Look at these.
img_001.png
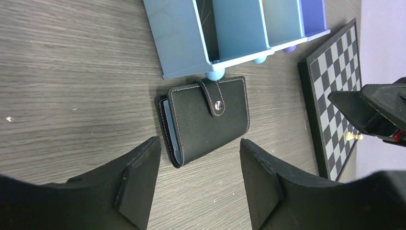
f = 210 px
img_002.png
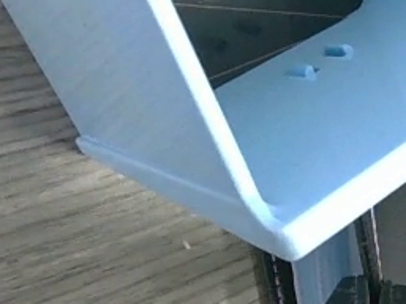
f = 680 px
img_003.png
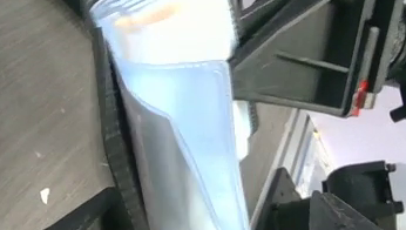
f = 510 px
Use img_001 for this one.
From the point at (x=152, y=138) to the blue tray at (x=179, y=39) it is 78 mm.
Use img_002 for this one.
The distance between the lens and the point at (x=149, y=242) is 149 mm.
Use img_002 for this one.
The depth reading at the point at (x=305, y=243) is 74 mm.
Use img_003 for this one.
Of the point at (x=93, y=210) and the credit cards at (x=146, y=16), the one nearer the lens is the point at (x=93, y=210).
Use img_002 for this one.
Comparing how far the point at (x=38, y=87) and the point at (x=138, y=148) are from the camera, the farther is the point at (x=38, y=87).
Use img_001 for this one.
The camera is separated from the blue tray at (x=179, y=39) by 159 mm.
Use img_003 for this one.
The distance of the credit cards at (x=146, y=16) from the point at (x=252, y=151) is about 464 mm.
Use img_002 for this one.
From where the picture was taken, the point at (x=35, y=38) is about 124 mm away.
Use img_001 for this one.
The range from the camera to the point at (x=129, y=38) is 177 mm.
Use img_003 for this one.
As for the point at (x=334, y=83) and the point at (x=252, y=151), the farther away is the point at (x=252, y=151).
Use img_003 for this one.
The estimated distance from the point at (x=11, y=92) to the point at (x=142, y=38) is 193 mm.
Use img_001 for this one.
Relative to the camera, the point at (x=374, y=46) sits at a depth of 626 mm.
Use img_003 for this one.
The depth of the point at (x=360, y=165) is 542 mm.
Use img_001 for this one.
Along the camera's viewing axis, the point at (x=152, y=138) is 138 mm out.
